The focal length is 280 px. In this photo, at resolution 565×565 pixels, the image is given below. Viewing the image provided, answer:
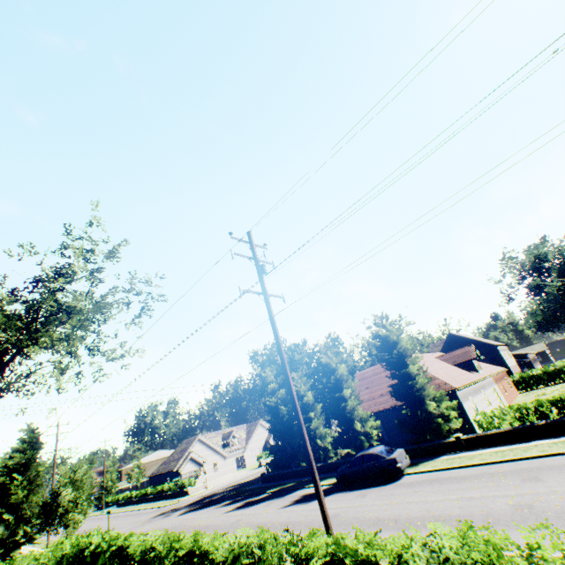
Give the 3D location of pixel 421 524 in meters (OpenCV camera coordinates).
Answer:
(4.94, 8.61, 10.04)

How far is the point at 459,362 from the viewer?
31578 mm

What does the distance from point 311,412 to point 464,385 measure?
1366cm

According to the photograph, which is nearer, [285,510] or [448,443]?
[285,510]

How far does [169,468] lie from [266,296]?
52068 mm

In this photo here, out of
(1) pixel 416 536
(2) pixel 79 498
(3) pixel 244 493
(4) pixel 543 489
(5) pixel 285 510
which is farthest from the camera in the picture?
(3) pixel 244 493

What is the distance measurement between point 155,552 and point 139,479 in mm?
71176

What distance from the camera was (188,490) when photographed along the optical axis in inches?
1495

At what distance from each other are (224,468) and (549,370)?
54.0m

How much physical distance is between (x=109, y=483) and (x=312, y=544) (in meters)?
77.6

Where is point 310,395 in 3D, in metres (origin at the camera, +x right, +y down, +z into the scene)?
(2.76, 11.19, 28.08)

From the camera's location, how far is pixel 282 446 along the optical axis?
94.9ft

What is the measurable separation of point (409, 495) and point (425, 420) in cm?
956

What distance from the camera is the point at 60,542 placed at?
1758cm

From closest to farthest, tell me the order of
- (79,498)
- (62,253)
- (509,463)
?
(509,463) < (62,253) < (79,498)

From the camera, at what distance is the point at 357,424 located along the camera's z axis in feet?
77.9

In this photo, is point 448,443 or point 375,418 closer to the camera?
point 448,443

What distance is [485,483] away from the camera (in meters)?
11.9

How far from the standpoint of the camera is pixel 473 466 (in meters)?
14.6

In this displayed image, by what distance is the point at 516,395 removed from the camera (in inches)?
1448

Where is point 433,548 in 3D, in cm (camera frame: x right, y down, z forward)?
(253, 445, 472)

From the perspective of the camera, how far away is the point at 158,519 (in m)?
27.2

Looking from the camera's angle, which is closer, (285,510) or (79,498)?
(285,510)
